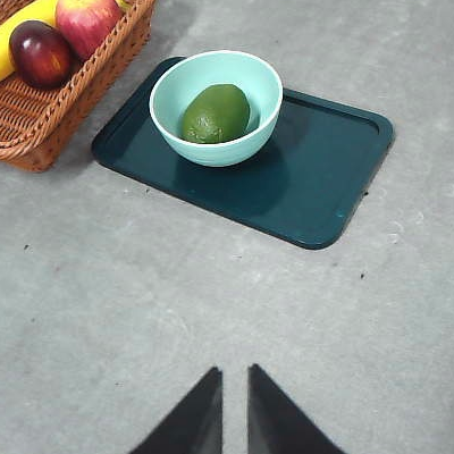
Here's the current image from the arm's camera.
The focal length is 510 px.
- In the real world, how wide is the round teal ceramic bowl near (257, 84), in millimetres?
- approximately 117mm
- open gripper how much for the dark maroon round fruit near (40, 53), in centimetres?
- approximately 5.9cm
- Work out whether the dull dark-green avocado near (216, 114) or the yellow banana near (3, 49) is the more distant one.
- the yellow banana
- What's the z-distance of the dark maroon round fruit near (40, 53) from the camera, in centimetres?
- approximately 52.0cm
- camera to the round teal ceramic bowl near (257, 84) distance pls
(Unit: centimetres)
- approximately 48.5cm
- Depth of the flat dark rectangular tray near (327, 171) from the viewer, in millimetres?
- approximately 473mm
